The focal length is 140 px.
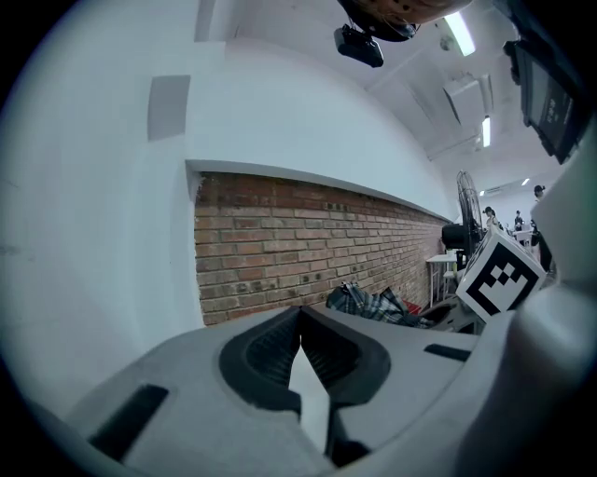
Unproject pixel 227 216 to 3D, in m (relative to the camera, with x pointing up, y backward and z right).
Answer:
(0.095, -0.591, -0.326)

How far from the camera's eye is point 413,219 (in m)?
1.47

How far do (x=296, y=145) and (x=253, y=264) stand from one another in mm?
607

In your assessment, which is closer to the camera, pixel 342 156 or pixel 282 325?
pixel 282 325

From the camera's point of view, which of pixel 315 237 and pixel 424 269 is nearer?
pixel 315 237

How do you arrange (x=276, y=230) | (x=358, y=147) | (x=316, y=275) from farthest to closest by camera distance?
(x=358, y=147)
(x=316, y=275)
(x=276, y=230)

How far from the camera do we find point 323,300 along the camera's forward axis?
2.456 feet

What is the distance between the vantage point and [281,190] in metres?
0.73

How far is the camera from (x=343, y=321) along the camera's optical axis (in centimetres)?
8.0

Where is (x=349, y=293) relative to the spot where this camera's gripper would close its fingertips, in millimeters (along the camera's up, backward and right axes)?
(-38, -104, 74)

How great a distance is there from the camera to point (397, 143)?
1328 mm

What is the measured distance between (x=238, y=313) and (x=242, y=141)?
0.75m

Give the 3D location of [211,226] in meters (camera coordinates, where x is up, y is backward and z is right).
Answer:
(0.047, -0.555, -0.385)

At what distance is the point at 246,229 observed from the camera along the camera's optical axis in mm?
623

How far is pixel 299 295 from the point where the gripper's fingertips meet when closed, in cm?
63.4

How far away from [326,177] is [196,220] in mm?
660

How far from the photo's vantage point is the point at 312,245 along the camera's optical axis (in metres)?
0.77

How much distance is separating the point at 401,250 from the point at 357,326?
1.51 m

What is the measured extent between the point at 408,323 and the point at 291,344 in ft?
0.56

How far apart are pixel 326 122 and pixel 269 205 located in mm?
679

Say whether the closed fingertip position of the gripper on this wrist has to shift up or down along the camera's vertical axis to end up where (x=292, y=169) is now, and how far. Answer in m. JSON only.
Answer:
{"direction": "up", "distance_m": 0.363}

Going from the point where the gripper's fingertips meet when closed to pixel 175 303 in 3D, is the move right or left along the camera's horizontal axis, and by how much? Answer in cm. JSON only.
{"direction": "left", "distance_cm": 36.9}

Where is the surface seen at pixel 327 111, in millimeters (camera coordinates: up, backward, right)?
(896, -784, 202)

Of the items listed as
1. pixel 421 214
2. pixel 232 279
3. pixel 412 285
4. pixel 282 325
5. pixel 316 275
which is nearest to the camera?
pixel 282 325

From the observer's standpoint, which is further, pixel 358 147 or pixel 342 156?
pixel 358 147

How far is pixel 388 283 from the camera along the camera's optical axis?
1048 millimetres

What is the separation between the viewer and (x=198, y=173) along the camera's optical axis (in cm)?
52.9
